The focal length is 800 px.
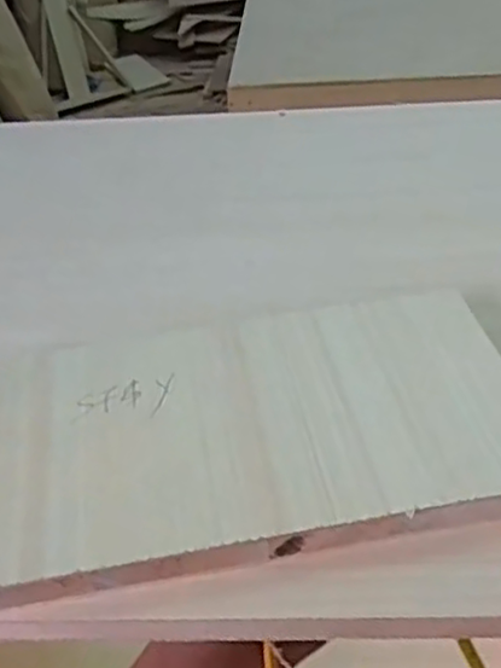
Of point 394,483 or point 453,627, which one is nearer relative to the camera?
point 453,627

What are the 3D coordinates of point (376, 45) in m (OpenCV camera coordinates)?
(0.340, -0.779, 2.167)

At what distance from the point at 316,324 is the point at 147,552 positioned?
0.18 m

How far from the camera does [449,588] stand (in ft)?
1.18

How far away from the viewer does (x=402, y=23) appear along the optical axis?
2.24 metres

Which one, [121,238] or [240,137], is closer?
[121,238]

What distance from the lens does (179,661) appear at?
1.476 ft

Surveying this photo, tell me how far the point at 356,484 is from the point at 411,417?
0.06m

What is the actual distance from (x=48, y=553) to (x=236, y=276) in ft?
0.81

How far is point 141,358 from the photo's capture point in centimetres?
47.8

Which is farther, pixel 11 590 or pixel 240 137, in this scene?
pixel 240 137

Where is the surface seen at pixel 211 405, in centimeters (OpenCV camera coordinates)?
(-2.1, 3.9, 44.1)

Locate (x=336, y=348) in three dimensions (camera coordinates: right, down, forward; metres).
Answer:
(0.050, 0.009, 0.469)

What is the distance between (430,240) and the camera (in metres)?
0.62

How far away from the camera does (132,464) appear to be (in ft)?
1.35

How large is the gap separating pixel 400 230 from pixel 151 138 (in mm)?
247

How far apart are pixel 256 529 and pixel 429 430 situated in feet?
0.35

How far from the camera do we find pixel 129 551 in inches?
14.56

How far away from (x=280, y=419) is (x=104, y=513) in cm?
10.3

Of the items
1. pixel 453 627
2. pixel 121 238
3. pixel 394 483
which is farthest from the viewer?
pixel 121 238

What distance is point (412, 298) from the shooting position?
1.675ft

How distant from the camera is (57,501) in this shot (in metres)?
0.39

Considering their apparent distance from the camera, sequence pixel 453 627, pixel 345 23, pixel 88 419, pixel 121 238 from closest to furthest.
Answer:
pixel 453 627, pixel 88 419, pixel 121 238, pixel 345 23
